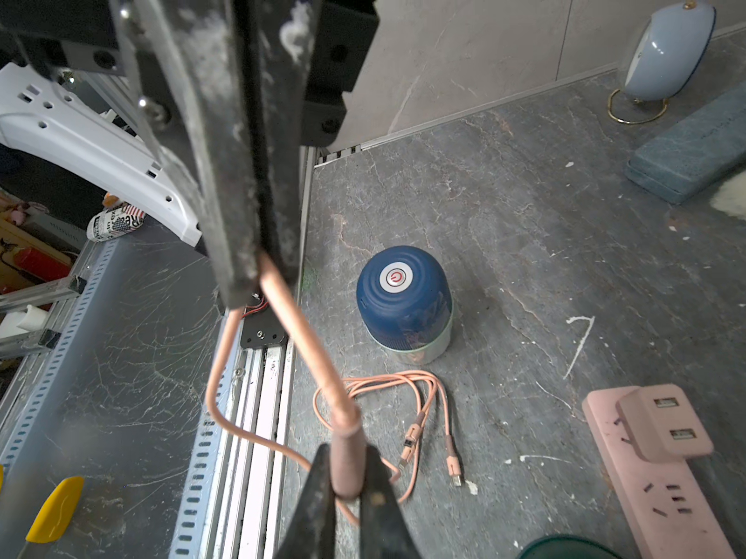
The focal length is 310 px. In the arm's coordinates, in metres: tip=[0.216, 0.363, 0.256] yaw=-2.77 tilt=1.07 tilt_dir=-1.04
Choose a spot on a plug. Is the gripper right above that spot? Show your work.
Plug: at (348, 436)
Going straight down, the gripper lands at: (354, 458)
Error right in the image ≈ 0.008 m
Error up in the image ≈ 0.001 m
Image right, in the arm's axes = (cos(yaw), sin(yaw)) = (cos(-2.77), sin(-2.77)) = (-0.932, -0.363)
Image up, in the arm's axes = (-sin(yaw), cos(yaw)) = (0.363, -0.932)
Move = error right · image right + error up · image up = 0.008 · (-0.932, -0.363) + 0.001 · (0.363, -0.932) = (-0.007, -0.004) m
Target = tip + move = (0.216, 0.363) + (-0.007, -0.004) = (0.209, 0.359) m
Length of the move = √((-0.007)² + (-0.004)²) = 0.008 m
Lined up (within 0.02 m)? 0.008 < 0.02, so yes
